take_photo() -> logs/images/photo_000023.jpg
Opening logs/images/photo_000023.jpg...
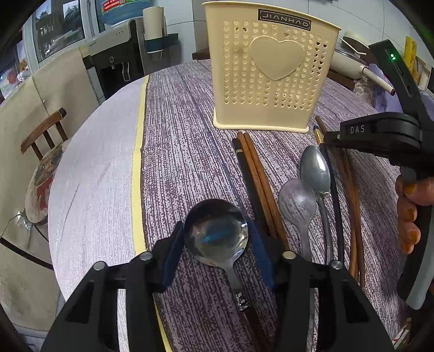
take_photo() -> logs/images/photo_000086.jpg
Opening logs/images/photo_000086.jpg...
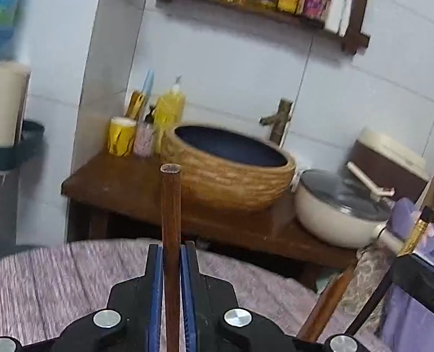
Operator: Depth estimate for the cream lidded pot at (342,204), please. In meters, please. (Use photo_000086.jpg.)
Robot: about 0.802m
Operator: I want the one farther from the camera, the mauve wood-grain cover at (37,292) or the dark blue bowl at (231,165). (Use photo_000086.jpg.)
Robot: the dark blue bowl
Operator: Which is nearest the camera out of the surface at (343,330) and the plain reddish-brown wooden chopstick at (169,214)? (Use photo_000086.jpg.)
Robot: the plain reddish-brown wooden chopstick at (169,214)
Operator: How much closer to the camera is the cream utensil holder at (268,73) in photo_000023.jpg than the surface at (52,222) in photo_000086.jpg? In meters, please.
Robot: 0.756m
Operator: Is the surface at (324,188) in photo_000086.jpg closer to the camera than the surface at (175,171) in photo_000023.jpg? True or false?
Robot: false
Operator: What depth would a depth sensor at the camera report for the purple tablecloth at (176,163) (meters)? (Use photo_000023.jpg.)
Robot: about 0.169m
